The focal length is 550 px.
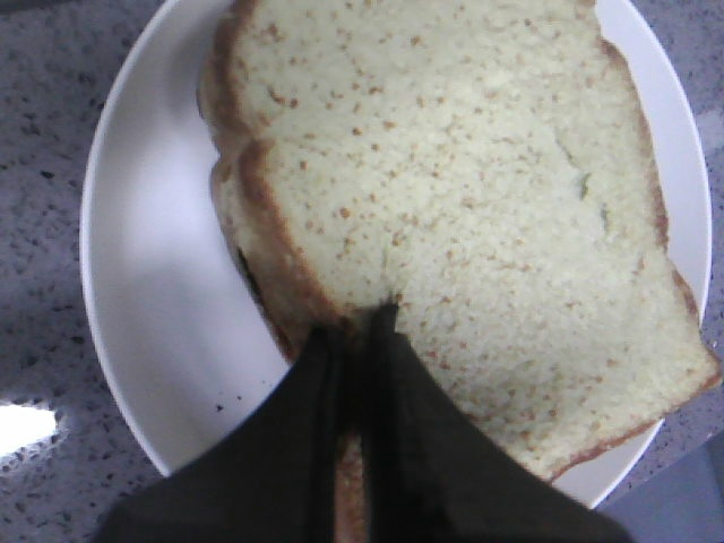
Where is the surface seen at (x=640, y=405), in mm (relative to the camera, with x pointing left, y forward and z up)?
(-75, 150, -43)

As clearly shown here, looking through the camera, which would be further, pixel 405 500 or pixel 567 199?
pixel 567 199

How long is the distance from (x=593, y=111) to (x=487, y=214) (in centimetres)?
4.1

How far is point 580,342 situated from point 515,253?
0.03 meters

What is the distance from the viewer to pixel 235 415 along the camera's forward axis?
0.15 meters

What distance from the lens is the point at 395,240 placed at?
0.13m

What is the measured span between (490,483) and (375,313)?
0.06m

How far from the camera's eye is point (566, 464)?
0.469 ft

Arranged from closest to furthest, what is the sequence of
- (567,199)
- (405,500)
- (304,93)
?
(405,500)
(304,93)
(567,199)

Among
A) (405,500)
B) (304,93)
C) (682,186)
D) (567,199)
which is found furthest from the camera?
(682,186)

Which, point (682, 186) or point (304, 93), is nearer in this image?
point (304, 93)

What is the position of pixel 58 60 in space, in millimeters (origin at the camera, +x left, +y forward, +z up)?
(74, 136, 45)

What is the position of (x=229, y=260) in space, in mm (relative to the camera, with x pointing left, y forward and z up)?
(36, 147, -4)

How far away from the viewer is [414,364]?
10.6 cm

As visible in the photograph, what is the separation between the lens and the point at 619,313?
0.483 feet

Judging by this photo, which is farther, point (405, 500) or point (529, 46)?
point (529, 46)

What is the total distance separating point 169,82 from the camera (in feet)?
0.43

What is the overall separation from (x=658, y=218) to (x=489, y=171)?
0.05m

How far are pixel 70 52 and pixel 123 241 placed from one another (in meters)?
0.05

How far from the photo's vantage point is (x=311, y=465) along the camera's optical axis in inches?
2.74

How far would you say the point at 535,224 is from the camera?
5.45 inches

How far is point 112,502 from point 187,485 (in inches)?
3.92

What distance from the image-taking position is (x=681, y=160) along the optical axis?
0.587ft
